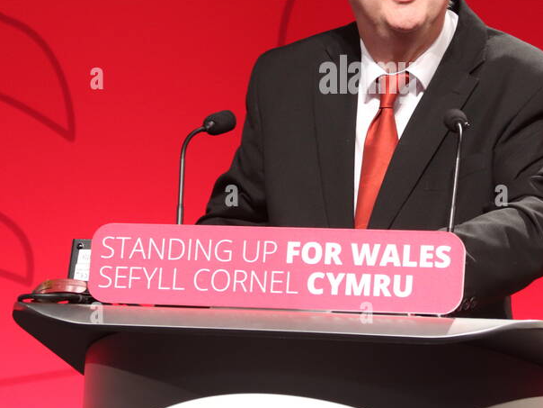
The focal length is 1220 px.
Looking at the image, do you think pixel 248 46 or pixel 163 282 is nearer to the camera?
pixel 163 282

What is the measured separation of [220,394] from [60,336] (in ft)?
0.99

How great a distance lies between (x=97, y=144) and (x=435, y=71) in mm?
1708

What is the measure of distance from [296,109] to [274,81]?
0.12 m

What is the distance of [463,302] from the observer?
185cm

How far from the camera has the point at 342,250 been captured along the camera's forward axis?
1.66 metres

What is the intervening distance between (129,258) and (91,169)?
2.12m

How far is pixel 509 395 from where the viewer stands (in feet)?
5.44

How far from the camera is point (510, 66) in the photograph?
7.68ft

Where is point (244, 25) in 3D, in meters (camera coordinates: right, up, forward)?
(-0.08, 0.55, 3.75)

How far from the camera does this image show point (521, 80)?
2.31 meters

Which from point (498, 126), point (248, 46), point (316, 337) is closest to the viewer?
point (316, 337)

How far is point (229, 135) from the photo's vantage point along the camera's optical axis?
367 cm

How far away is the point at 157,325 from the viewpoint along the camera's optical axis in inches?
62.8

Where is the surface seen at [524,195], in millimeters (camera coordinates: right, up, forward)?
(458, 14, 2192)

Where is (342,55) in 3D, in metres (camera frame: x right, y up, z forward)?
(0.15, 0.31, 2.56)

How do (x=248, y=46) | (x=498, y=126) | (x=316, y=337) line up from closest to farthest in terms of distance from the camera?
(x=316, y=337)
(x=498, y=126)
(x=248, y=46)

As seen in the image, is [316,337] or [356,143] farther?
[356,143]

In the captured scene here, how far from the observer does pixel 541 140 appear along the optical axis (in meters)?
2.25

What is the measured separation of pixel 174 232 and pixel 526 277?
0.57 meters

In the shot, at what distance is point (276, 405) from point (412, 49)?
108 centimetres

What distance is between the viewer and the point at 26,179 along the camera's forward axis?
12.7 ft

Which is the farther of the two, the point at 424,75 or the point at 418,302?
the point at 424,75
